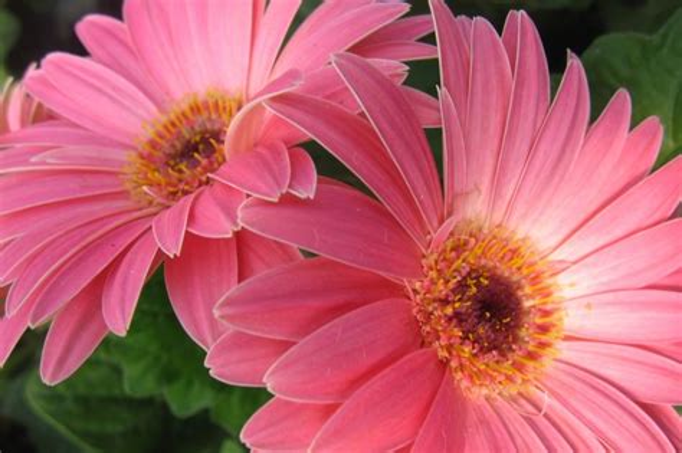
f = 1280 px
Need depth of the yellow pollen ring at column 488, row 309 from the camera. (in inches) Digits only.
8.4
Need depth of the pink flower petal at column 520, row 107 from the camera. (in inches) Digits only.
7.5
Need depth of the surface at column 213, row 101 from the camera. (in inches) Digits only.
8.8
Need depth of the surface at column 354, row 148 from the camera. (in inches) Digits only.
7.0
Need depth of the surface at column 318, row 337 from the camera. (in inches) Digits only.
6.7
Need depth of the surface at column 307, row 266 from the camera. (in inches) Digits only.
6.8
